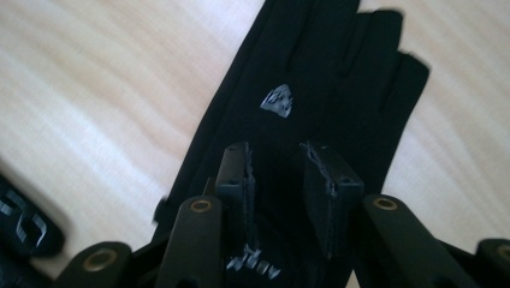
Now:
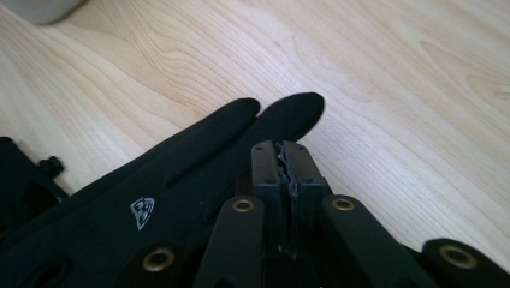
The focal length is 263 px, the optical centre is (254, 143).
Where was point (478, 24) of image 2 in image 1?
out of view
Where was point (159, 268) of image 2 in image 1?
on the gripper
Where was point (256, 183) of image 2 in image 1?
on the gripper
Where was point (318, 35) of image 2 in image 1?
out of view
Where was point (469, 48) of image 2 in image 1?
out of view
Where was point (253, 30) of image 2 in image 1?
out of view
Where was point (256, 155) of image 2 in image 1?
on the gripper
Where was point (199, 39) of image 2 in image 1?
out of view
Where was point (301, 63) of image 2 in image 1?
out of view
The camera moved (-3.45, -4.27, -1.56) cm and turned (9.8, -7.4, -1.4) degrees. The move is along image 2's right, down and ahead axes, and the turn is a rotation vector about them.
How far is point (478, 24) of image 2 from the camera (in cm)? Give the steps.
Same point in image 1: out of view, so can't triangulate
Depth by eye ≈ 18.9 cm
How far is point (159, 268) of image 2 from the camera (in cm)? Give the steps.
Same point in image 1: it moves with the camera, so can't triangulate
Depth by eye ≈ 5.3 cm
